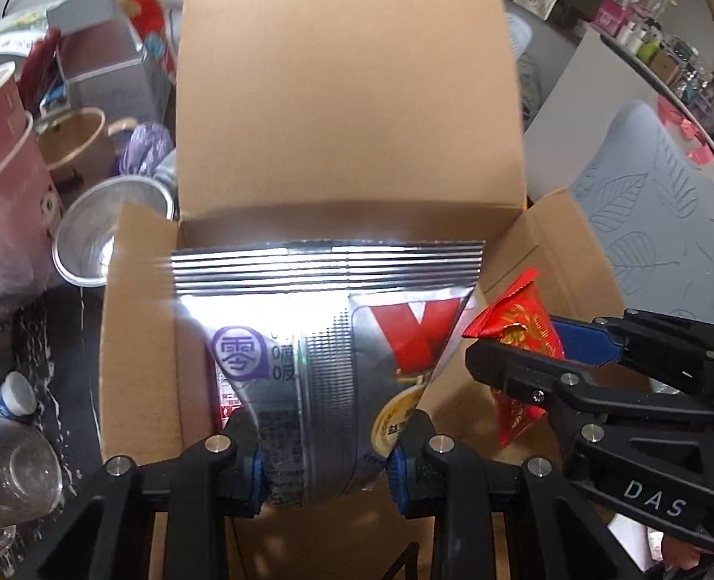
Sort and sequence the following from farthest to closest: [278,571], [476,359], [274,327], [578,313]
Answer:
[578,313]
[278,571]
[476,359]
[274,327]

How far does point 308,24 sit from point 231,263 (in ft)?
0.54

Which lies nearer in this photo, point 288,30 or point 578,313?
point 288,30

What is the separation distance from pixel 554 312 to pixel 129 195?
0.33 meters

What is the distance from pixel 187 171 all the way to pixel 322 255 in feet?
0.41

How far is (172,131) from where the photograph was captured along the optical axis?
24.9 centimetres

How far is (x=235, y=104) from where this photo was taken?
144 millimetres

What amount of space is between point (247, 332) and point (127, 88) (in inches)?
12.10

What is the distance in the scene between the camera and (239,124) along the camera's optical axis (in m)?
0.15

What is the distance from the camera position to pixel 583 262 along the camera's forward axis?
0.18m

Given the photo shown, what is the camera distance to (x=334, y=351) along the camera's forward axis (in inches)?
2.56

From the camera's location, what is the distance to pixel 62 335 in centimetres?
18.1

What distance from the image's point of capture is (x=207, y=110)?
5.50 inches

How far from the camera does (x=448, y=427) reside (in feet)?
0.72

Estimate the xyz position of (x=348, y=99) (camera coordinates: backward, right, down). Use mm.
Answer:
(-161, -3, -103)

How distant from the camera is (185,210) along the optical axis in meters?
0.15

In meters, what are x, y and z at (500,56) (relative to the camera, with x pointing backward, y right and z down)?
(-0.181, 0.108, -0.166)

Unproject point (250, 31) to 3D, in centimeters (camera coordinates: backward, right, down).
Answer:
(-13.3, -5.3, -14.0)

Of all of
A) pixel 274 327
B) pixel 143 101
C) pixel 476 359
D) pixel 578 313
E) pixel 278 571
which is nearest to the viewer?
pixel 274 327

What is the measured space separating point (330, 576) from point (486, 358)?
0.563 ft

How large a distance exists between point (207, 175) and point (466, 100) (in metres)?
0.16

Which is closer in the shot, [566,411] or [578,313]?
[566,411]

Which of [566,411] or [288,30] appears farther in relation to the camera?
[288,30]
